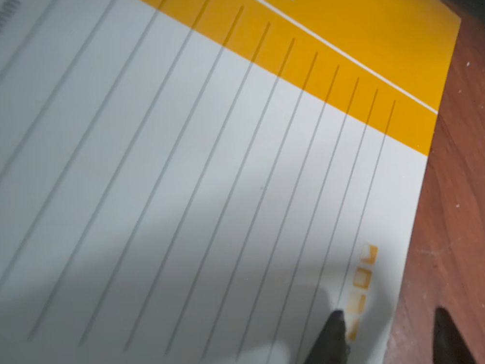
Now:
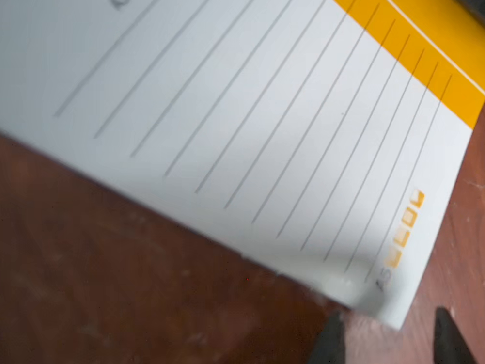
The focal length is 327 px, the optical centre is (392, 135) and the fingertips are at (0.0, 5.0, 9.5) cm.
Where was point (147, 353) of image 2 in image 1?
out of view
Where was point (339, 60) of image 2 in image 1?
[250, 123]
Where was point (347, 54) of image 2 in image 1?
[259, 113]
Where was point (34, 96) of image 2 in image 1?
out of view
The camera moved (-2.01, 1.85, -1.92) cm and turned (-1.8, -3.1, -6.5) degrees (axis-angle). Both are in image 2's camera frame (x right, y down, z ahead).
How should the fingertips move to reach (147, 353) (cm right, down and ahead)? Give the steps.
In image 1: out of view, so can't triangulate
Depth by eye ≈ 8.6 cm
Right of the camera ≈ -6.4 cm
Down from the camera ≈ 5.3 cm
Offset = (right, down, depth) - fingertips = (-6.4, 5.3, 8.6) - (0.0, 5.0, 9.5) = (-6.4, 0.3, -0.9) cm
If I closed now, would that point be between the fingertips? no
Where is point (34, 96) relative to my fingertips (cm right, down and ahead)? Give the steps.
In image 1: out of view, so can't triangulate
Depth by eye ≈ 7.8 cm
Right of the camera = (x - centre x) · depth / focal length = (34 - 392) · 7.8 / 327 = -8.5 cm
Down from the camera = (y - centre y) · depth / focal length = (96 - 135) · 7.8 / 327 = -0.9 cm
Offset = (right, down, depth) - fingertips = (-8.5, -0.9, 7.8) - (0.0, 5.0, 9.5) = (-8.5, -5.9, -1.7) cm
If I closed now, would that point be between the fingertips? no
